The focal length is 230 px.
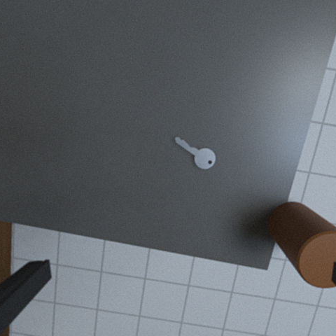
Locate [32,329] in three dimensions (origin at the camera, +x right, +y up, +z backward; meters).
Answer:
(-0.161, -0.193, -0.288)

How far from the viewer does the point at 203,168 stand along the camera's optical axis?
226 mm

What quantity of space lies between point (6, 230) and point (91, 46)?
147.8 centimetres

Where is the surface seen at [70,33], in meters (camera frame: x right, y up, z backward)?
(-0.088, 0.124, -0.219)

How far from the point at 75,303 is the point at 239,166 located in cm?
24.4

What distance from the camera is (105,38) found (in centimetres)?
21.6

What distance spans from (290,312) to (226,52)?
28.9 cm

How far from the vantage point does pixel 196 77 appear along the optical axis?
215 mm

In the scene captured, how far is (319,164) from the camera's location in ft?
0.718

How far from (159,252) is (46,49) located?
23.0 centimetres

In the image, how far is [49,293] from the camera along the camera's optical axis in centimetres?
27.6

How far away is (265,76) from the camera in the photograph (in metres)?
0.208

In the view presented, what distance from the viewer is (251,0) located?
198 millimetres

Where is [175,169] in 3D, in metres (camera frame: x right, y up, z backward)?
(0.008, -0.001, -0.233)

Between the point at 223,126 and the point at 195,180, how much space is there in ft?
0.201

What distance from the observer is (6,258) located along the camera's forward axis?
138.7cm

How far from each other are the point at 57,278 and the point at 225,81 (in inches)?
11.00

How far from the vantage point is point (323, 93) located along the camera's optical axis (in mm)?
207
